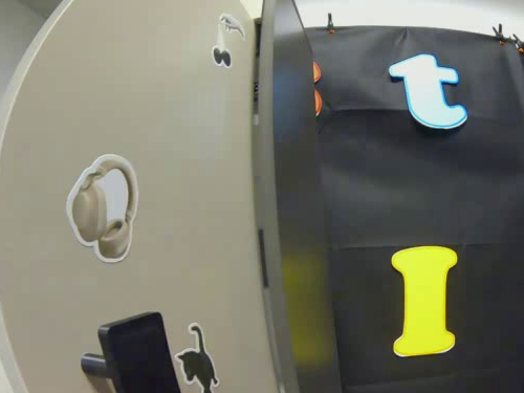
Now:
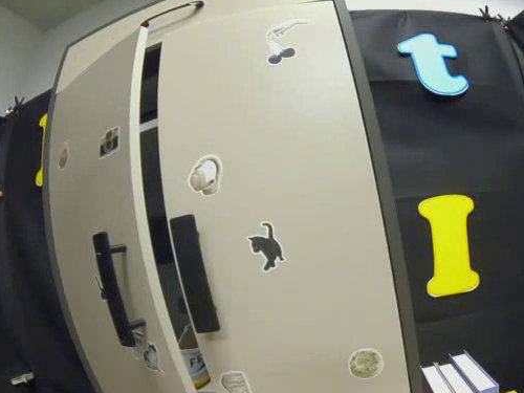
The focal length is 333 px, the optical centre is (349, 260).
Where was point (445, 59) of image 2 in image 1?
[444, 85]
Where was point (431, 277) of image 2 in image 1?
[399, 335]
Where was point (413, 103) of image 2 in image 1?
[400, 136]
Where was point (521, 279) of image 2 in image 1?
[503, 343]
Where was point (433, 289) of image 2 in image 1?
[400, 349]
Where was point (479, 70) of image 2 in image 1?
[484, 100]
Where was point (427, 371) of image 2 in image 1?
out of view
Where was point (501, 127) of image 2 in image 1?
[501, 168]
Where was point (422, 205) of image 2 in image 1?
[397, 257]
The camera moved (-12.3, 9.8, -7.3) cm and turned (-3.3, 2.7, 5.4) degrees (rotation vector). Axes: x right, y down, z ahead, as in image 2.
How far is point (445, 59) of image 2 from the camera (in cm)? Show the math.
Match in image 1: (444, 85)
Lens distortion: too large to triangulate
Estimated depth ≈ 82.0 cm
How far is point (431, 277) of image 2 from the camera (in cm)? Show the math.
Match in image 1: (399, 335)
Lens distortion: too large to triangulate
Estimated depth ≈ 84.7 cm
